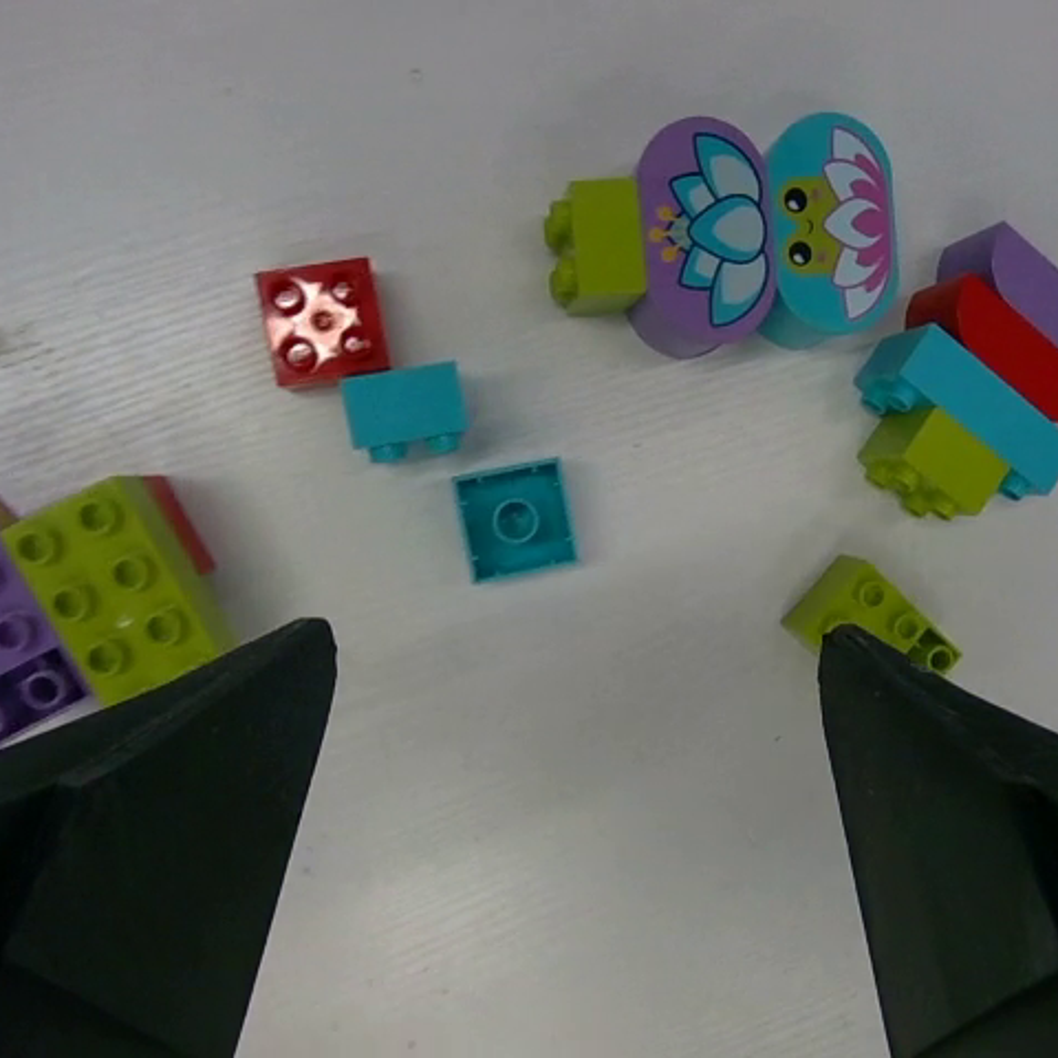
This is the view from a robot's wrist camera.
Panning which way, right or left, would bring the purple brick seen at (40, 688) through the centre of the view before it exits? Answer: Left.
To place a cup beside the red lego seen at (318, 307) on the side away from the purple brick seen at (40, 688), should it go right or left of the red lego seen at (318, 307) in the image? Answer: Right.
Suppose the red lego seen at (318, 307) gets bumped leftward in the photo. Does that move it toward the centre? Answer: No.
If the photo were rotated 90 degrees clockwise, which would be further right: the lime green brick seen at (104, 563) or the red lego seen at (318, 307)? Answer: The red lego.
